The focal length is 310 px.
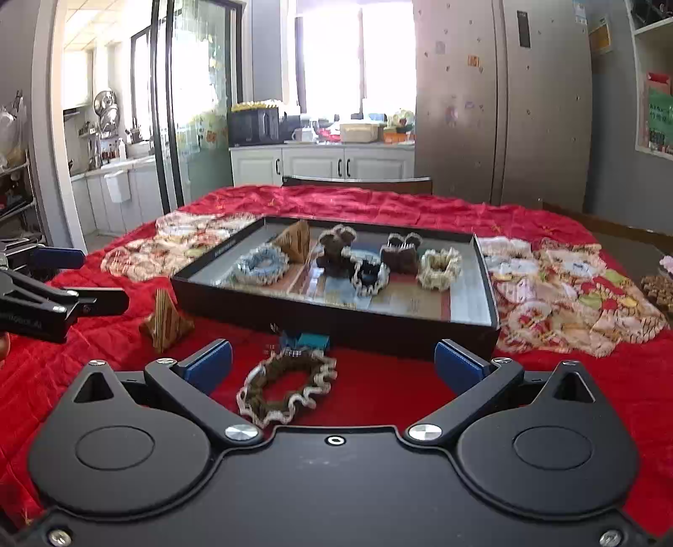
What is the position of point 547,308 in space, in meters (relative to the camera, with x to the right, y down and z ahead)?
(0.234, 0.047, 0.285)

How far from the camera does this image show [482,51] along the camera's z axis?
3.544 feet

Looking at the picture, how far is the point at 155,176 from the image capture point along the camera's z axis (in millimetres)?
2245

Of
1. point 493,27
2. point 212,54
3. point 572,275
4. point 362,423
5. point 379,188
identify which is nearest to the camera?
point 362,423

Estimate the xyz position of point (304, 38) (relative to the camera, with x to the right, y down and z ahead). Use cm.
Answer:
(-24.8, -184.5, 205.5)

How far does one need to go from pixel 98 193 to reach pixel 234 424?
12.505ft

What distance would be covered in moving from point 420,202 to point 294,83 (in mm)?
2116

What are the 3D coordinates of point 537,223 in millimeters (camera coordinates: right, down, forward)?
(414, -85, 540)

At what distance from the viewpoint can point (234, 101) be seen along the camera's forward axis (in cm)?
224.4

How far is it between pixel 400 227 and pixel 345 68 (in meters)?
2.199

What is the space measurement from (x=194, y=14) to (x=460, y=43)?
193.0 cm

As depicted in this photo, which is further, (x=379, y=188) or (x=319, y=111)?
(x=319, y=111)

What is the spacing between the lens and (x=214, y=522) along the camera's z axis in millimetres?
32

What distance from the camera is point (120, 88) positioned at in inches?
109.66

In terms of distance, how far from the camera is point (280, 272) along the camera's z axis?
367mm

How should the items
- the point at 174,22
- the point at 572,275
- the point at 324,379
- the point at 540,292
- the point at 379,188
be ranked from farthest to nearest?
the point at 174,22, the point at 379,188, the point at 572,275, the point at 540,292, the point at 324,379

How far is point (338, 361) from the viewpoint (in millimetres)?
250

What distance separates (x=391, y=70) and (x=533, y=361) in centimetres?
230.8

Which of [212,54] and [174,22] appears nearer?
[174,22]

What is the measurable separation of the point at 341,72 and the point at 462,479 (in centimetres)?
256.5

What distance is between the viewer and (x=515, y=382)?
73mm

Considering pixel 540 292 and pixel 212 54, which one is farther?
pixel 212 54

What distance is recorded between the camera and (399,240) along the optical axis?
390 mm
